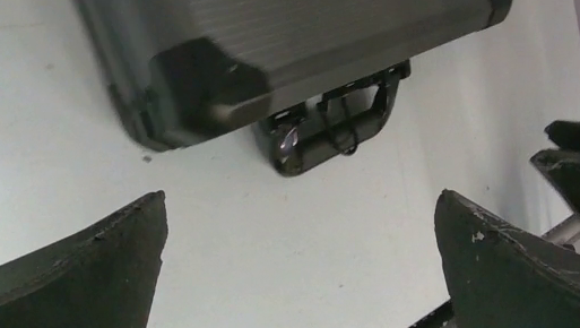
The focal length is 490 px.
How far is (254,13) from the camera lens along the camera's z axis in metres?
0.254

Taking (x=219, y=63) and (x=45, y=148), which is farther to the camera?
(x=45, y=148)

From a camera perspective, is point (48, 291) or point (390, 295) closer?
point (48, 291)

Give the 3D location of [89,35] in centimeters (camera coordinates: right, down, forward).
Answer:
(-12.7, -8.1, 30.8)

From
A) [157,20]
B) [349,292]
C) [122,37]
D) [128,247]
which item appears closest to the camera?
[128,247]

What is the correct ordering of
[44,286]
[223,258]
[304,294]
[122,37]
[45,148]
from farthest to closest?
[304,294] > [223,258] > [45,148] > [122,37] > [44,286]

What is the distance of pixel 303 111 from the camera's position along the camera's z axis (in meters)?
0.349

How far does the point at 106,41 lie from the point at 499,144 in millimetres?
453

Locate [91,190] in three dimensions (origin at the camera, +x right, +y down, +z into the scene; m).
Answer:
(-0.124, 0.016, 0.307)

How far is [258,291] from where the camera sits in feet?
1.226

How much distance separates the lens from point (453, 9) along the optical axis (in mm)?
355

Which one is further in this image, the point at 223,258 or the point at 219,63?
the point at 223,258

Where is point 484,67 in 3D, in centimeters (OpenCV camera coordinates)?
(22.4, -11.2, 55.0)

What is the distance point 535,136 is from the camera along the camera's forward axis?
0.609 m

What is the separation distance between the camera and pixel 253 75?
25.1 cm

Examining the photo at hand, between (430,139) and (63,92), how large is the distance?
34.2cm

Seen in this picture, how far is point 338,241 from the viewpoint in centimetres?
41.9

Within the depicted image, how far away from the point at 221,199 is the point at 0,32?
17.3 cm

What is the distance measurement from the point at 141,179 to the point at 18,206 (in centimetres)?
7.3

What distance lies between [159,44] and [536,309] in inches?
7.95

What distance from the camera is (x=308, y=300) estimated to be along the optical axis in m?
0.400

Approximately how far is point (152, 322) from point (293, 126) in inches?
6.41

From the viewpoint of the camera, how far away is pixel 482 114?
1.786 ft
